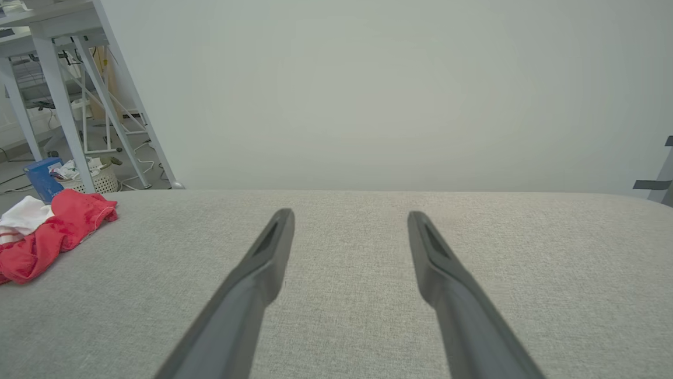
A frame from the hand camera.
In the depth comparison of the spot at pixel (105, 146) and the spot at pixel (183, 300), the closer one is the spot at pixel (183, 300).
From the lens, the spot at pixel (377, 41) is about 54.0 centimeters away.
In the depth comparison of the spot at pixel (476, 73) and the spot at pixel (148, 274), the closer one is the spot at pixel (148, 274).
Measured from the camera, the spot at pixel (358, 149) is 66.1 centimeters away.
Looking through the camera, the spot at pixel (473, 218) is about 37.0 centimeters away.
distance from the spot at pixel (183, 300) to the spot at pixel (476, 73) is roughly 57.8 centimeters
